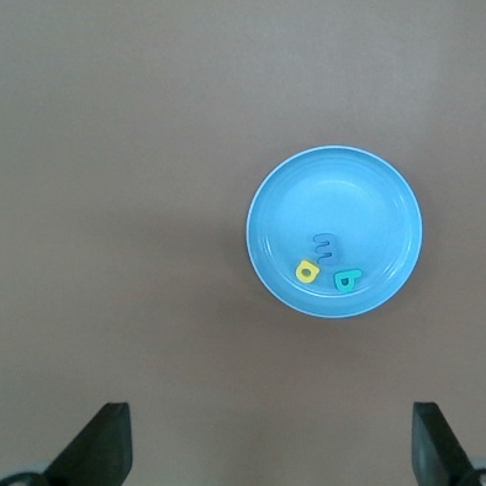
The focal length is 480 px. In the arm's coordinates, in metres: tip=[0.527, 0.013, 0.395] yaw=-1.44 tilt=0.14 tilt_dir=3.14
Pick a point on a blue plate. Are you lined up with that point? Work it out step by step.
Blue plate: pixel (325, 184)
Spot straight below the gripper: (300, 209)
Gap right in the picture ≈ 0.029 m
Gap up in the picture ≈ 0.027 m
Picture right, in the arm's axes = (cos(yaw), sin(yaw)) = (cos(-1.44), sin(-1.44)) = (0.130, -0.991)
Picture up, in the arm's axes = (-sin(yaw), cos(yaw)) = (0.991, 0.130)
Move = gap right × picture right + gap up × picture up = 0.029 × (0.130, -0.991) + 0.027 × (0.991, 0.130) = (0.031, -0.025) m
Goal = tip + move = (0.527, 0.013) + (0.031, -0.025) = (0.558, -0.012) m
Length of the move = √(0.031² + (-0.025)²) = 0.040 m
Lined up (within 0.02 m)? 0.040 ≥ 0.02, so no
